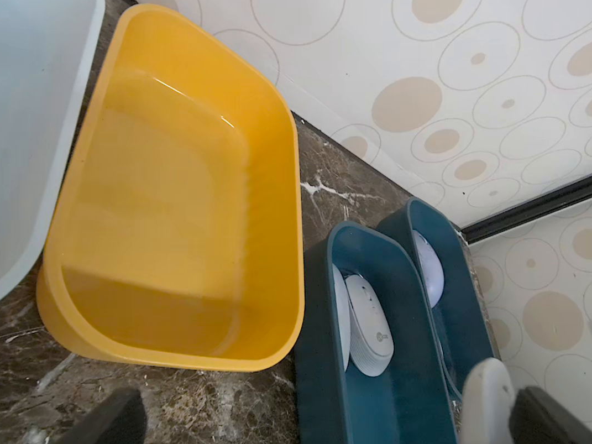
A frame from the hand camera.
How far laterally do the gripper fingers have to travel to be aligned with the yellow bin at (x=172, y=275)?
Left by 11.1 centimeters
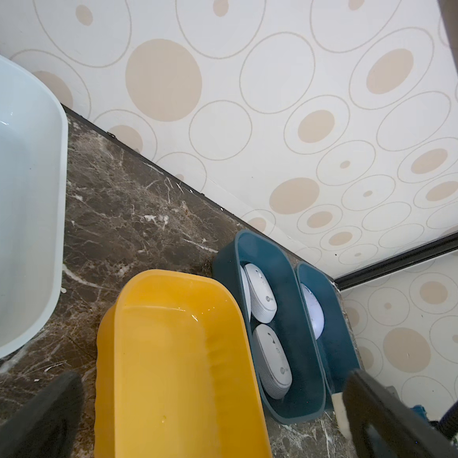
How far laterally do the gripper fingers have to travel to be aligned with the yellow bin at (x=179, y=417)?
Left by 3.3 centimeters
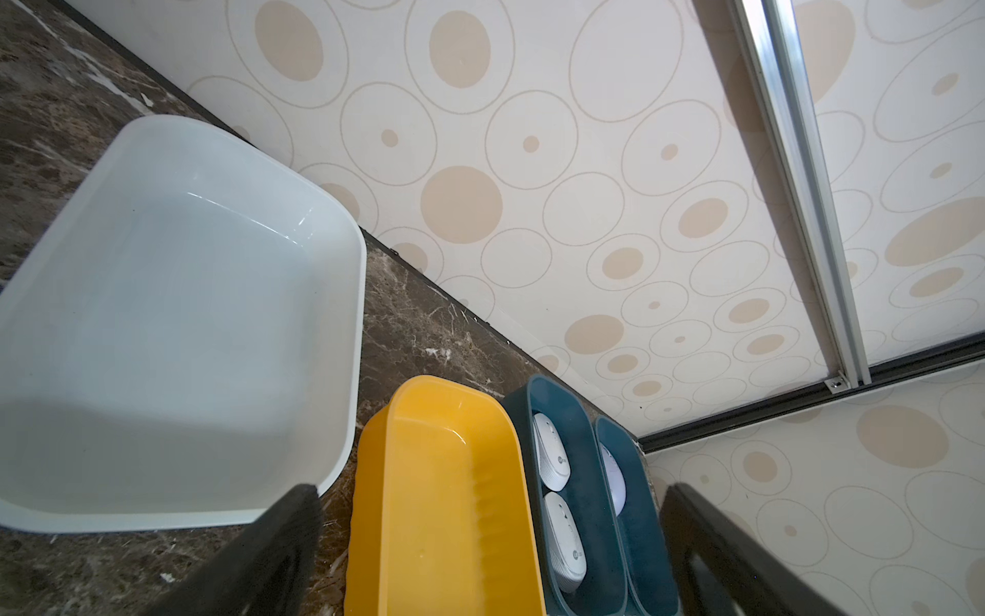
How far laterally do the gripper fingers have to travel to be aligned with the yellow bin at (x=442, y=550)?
Left by 4.1 centimeters
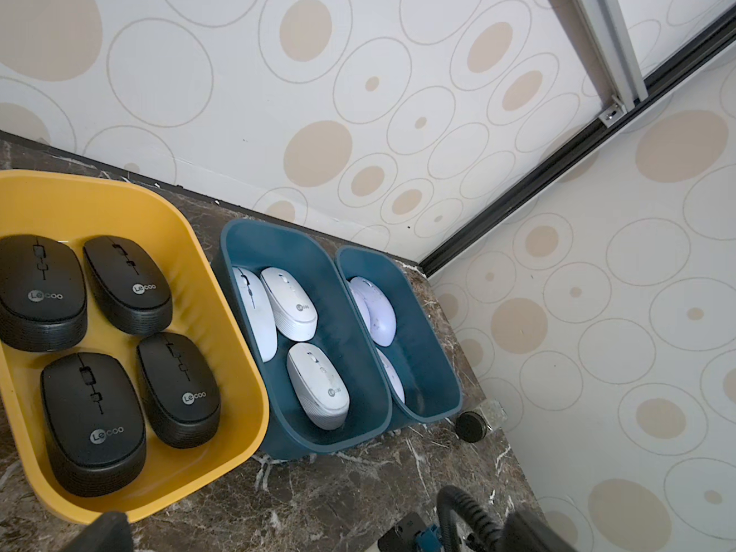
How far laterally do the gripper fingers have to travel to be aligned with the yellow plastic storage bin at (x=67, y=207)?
Left by 20.3 centimeters
